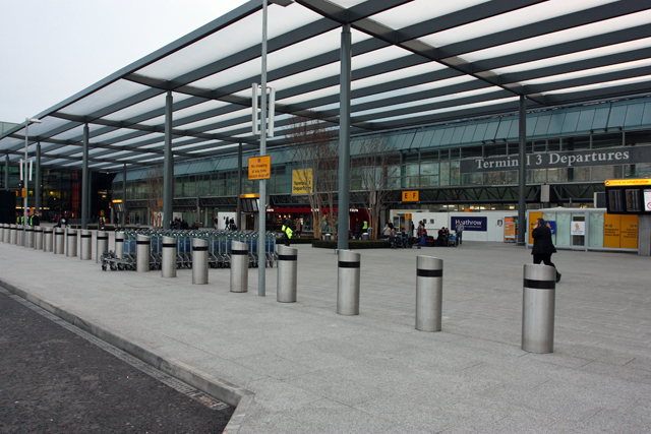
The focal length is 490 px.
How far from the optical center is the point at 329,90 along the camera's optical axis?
2589cm

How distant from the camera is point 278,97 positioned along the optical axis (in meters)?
26.8

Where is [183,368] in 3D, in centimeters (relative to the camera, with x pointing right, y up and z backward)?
(-141, -150, -486)

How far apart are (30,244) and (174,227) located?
22.1 m

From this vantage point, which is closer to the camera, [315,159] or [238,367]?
[238,367]

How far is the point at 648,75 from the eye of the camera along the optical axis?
75.9ft

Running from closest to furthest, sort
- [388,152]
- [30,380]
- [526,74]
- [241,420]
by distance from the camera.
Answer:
[241,420]
[30,380]
[526,74]
[388,152]

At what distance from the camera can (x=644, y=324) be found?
7527mm

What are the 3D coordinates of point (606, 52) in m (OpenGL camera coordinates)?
(11.59, 6.79, -20.20)

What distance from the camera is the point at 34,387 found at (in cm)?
460

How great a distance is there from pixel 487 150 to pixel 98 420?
37101mm

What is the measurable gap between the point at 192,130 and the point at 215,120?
4.48 meters

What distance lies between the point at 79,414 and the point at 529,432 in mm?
3483

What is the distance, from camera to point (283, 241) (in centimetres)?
2789

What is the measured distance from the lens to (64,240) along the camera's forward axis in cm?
2177

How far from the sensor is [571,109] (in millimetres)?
33844

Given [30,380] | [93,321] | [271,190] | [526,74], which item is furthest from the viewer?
[271,190]

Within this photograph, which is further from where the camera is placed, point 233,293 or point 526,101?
point 526,101

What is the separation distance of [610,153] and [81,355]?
22.3 metres

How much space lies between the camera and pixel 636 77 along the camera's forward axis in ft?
76.3

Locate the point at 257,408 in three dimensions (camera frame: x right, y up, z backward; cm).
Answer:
(-53, -150, -384)

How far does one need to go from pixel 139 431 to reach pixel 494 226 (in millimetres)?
35495
